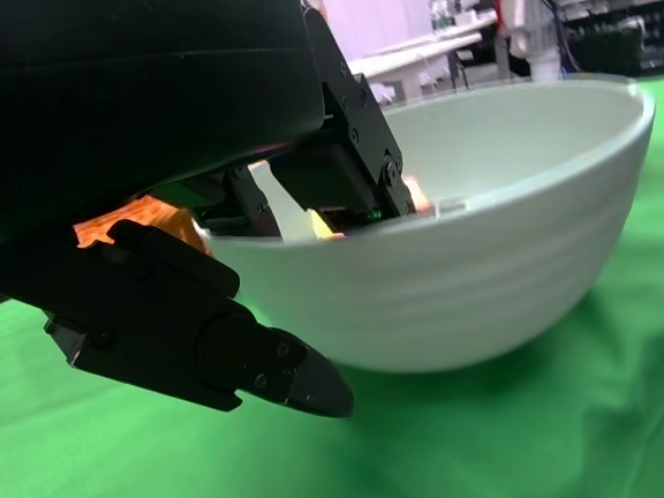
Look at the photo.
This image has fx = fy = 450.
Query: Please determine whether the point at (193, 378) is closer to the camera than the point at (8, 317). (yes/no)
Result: yes
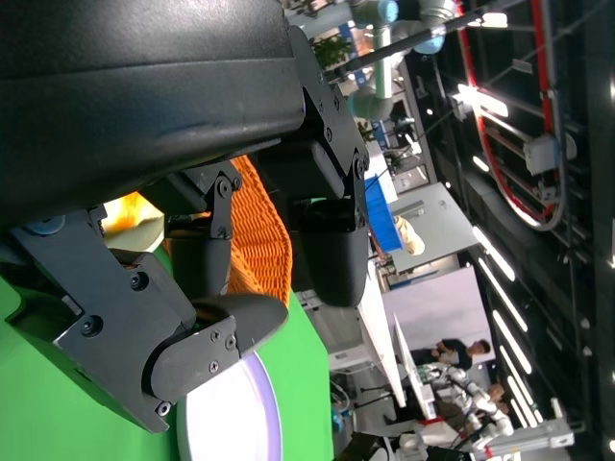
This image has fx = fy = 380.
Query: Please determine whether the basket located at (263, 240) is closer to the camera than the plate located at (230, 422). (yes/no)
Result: no
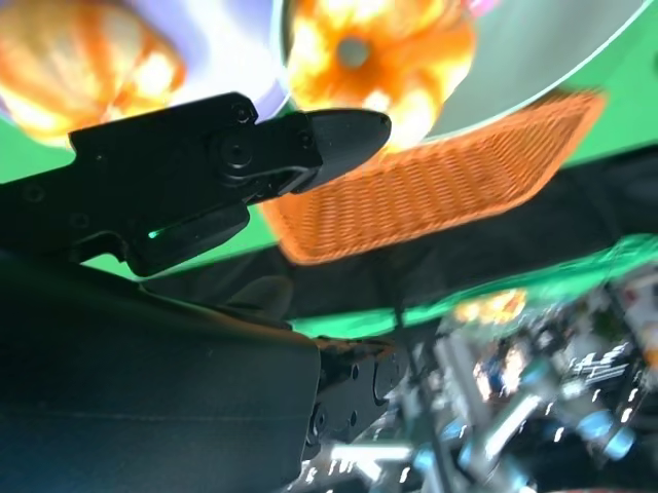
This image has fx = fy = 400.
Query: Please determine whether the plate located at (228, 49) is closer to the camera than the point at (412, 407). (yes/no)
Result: yes
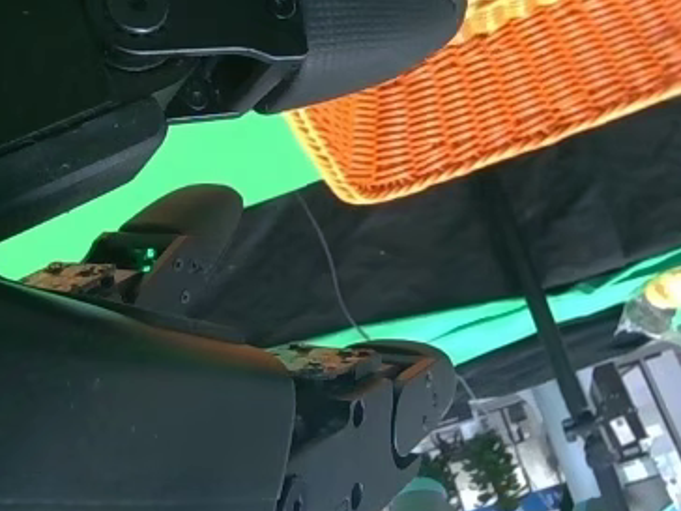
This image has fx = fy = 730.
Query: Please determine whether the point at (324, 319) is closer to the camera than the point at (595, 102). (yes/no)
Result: no
